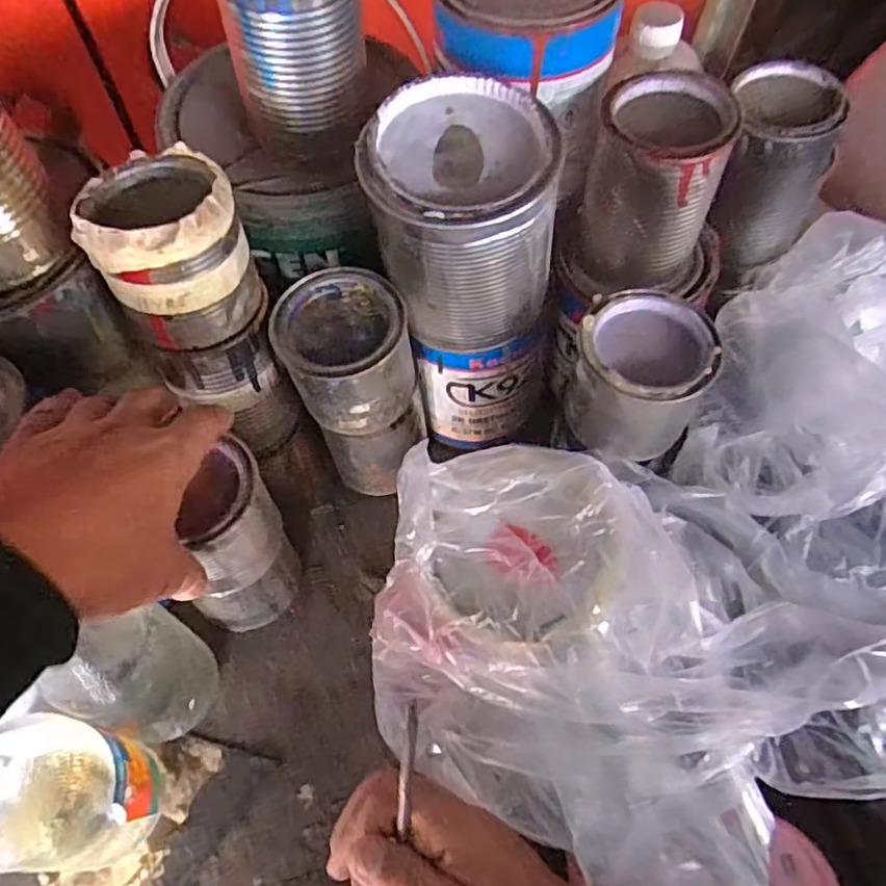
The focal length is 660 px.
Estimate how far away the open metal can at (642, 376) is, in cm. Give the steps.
Edge pixels: (642, 290), (642, 463)
Real size ~ 9.8 cm
Apparent size = 463 - 290 = 173 px
Depth = focal length * real size / apparent size = 660 * 9.8 / 173 = 37.4 cm
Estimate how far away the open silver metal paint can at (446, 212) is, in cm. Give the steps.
Edge pixels: (455, 73), (455, 351)
Real size ~ 15.3 cm
Apparent size = 351 - 73 = 278 px
Depth = focal length * real size / apparent size = 660 * 15.3 / 278 = 36.3 cm
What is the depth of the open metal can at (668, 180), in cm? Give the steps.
Edge pixels: (681, 70), (634, 288)
Real size ~ 12.9 cm
Apparent size = sqrt((681 - 634)**2 + (288 - 70)**2) = 223 px
Depth = focal length * real size / apparent size = 660 * 12.9 / 223 = 38.2 cm
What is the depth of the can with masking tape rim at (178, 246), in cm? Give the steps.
Edge pixels: (125, 162), (222, 342)
Real size ~ 10.5 cm
Apparent size = sqrt((222 - 125)**2 + (342 - 162)**2) = 204 px
Depth = focal length * real size / apparent size = 660 * 10.5 / 204 = 34.0 cm
